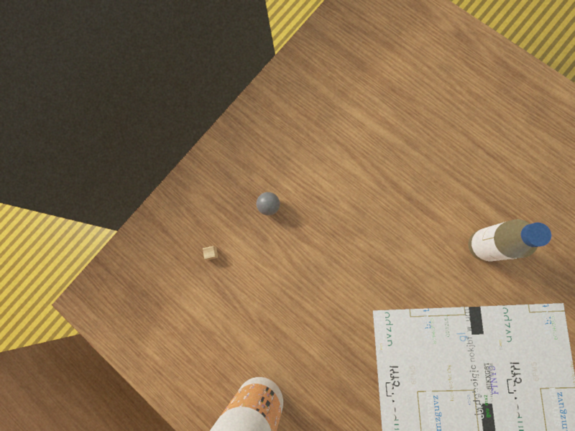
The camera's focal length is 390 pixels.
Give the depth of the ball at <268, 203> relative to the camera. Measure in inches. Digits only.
25.1
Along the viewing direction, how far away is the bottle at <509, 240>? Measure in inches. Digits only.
20.4
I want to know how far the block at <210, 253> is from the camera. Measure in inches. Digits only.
25.7
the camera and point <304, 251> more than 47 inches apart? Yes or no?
No
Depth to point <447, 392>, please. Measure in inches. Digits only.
23.9
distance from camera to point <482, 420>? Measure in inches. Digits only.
23.5
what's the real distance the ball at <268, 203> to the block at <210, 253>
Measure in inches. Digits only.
5.1
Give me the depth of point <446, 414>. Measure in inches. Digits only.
23.7
